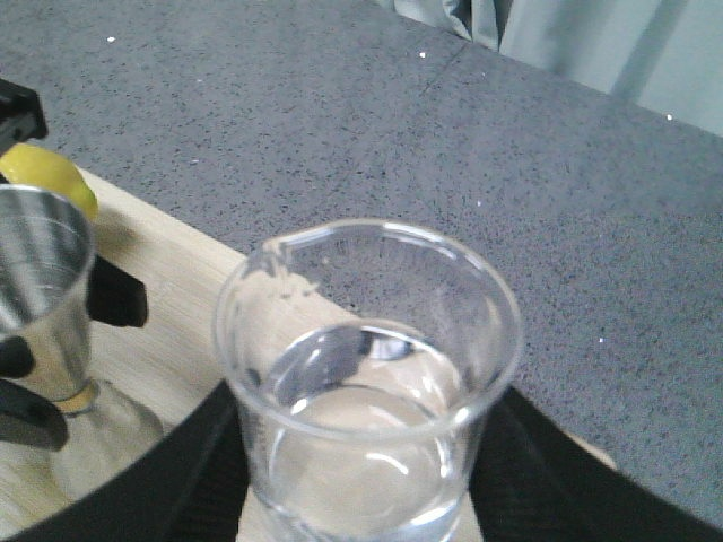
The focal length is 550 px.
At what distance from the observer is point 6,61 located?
17.07 inches

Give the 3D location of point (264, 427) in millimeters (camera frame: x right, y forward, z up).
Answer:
(-18, 99, -30)

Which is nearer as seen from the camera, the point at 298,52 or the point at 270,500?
the point at 270,500

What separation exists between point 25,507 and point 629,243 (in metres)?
0.369

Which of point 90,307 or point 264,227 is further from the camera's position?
point 264,227

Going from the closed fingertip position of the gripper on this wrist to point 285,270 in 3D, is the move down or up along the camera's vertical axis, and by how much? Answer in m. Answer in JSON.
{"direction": "up", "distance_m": 0.030}

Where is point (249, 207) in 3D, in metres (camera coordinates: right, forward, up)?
(-0.077, 0.364, 0.034)

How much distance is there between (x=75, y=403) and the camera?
0.165 meters

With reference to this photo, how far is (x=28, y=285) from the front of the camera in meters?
0.146

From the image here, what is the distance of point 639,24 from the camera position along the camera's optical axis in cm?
45.5

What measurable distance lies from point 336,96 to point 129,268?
224mm

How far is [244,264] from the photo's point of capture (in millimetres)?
95

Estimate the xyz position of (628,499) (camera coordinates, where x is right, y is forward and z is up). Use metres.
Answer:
(0.032, 0.069, -0.030)

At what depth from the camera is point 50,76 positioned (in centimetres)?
42.7

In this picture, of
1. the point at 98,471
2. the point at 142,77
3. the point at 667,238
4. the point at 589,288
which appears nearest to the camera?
the point at 98,471

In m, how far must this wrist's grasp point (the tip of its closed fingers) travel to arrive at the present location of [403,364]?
0.012

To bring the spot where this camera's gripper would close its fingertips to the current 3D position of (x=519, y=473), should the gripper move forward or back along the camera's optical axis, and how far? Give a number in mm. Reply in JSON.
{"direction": "back", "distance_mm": 34}

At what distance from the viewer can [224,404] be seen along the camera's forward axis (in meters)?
0.096

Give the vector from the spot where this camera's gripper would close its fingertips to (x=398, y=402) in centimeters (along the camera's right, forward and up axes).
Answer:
(0.7, 0.7, 0.0)

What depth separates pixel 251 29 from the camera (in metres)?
0.495

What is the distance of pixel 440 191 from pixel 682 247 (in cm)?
16.8

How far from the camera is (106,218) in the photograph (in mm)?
322

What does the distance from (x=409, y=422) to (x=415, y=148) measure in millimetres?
318

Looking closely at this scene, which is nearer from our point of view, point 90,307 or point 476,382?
point 476,382

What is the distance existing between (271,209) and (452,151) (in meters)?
0.147

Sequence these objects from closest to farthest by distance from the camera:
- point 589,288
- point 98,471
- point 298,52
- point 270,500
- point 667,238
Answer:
point 270,500, point 98,471, point 589,288, point 667,238, point 298,52
